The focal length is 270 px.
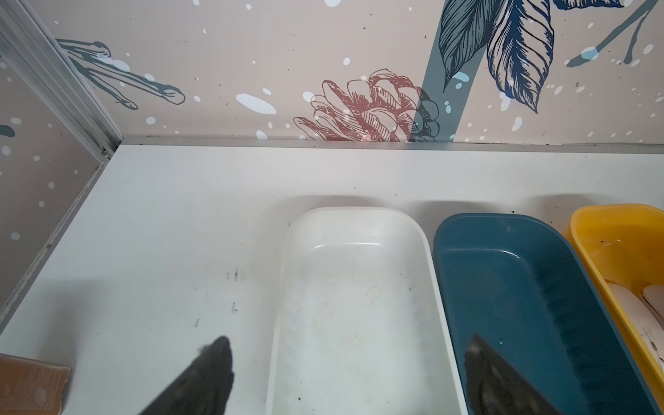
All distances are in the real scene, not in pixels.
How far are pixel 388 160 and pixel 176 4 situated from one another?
361mm

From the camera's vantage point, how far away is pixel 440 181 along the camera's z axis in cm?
43.3

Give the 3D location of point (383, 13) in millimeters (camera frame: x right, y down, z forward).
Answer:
(71, -249, 354)

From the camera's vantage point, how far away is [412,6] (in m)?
0.348

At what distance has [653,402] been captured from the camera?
0.723 feet

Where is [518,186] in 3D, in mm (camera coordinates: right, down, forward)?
(312, -34, 429)

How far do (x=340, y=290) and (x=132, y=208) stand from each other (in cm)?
31.7

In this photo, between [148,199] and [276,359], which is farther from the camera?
[148,199]

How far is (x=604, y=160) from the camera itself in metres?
0.464

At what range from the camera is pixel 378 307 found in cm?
32.2

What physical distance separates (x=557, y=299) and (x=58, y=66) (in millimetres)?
725

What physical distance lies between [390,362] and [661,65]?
61.4 centimetres

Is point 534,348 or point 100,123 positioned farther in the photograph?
point 100,123

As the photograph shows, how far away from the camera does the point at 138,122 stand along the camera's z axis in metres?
0.484

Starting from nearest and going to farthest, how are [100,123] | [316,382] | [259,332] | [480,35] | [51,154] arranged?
[316,382], [259,332], [480,35], [51,154], [100,123]

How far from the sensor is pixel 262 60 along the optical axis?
1.319 ft

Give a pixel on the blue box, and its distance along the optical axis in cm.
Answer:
(545, 292), 32.5 cm

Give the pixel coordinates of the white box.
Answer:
(351, 292)

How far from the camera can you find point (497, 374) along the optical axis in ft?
0.248
